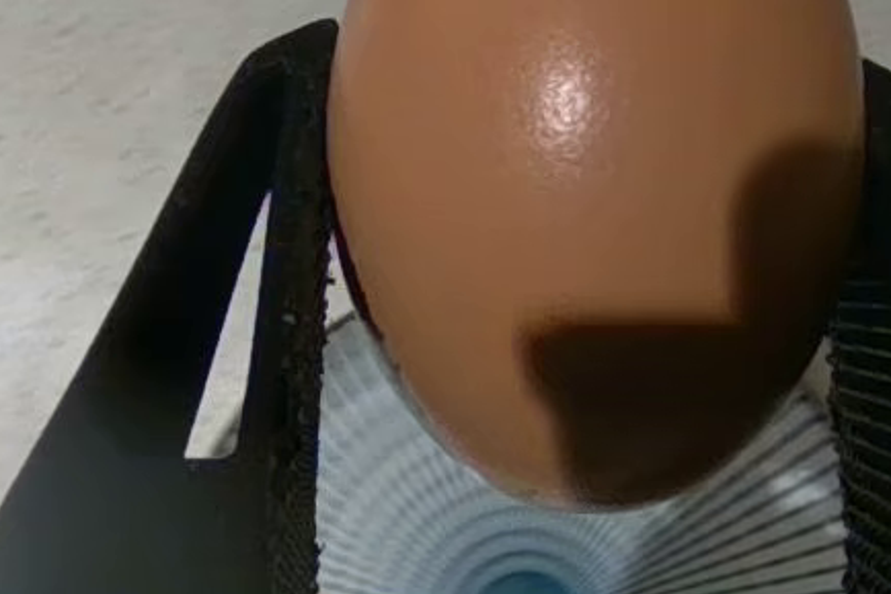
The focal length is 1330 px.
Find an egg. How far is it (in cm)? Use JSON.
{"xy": [596, 89], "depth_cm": 8.7}
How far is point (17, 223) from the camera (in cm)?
38.8
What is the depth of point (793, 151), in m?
0.09
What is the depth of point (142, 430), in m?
0.08
